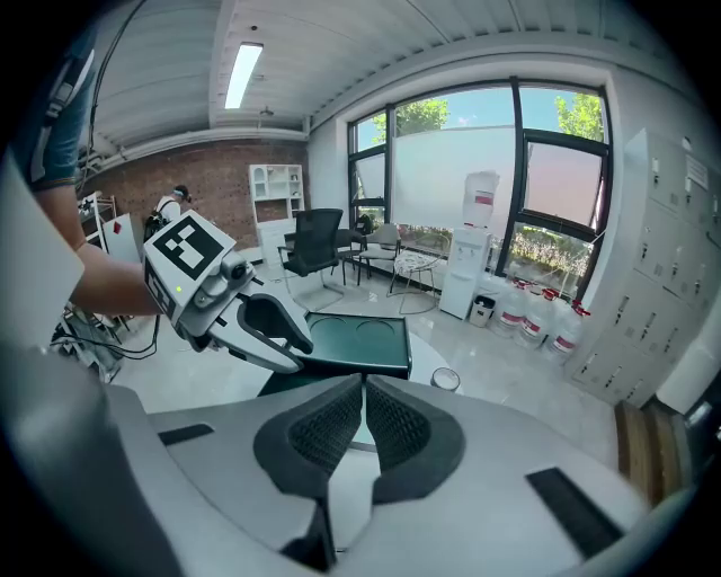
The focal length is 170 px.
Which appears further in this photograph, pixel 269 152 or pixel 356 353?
pixel 269 152

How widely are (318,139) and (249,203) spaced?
2.044m

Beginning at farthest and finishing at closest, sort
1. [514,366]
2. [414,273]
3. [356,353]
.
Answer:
[414,273], [514,366], [356,353]

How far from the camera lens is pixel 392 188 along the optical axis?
8.409ft

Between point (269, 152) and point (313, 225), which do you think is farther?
point (269, 152)

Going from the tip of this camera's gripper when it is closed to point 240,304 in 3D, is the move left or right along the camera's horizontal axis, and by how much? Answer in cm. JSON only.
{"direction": "left", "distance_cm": 12.6}

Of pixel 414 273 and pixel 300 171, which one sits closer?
pixel 414 273

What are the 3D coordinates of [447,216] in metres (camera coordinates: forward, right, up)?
(2.108, 1.181, 1.017)

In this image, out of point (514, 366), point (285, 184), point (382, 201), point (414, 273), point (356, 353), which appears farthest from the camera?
point (285, 184)

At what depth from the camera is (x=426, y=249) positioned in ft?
8.393

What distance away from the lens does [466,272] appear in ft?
4.933

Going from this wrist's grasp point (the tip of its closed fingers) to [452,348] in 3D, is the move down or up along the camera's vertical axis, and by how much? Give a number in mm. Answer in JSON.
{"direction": "down", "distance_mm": 472}

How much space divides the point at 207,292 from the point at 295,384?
0.251 meters

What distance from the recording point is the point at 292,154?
3.161 meters

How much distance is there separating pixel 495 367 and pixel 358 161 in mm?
3779

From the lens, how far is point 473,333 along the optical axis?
152.4 centimetres

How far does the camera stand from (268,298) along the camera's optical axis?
0.194m

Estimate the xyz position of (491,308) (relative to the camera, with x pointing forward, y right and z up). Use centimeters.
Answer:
(150.3, 133.2, -18.7)

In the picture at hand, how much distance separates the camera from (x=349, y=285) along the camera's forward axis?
2491 millimetres

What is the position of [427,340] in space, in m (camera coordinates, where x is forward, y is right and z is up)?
(1.469, 0.595, -0.467)

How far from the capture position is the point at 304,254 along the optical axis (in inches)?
66.88

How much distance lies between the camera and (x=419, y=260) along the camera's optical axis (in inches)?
71.98

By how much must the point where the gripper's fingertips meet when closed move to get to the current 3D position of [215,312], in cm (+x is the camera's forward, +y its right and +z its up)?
(3.1, -13.9, 3.0)

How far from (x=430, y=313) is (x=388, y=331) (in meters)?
1.643

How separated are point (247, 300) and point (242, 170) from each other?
13.958ft

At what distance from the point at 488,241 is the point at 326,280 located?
2233 millimetres

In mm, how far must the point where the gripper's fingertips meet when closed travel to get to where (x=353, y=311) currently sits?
1784
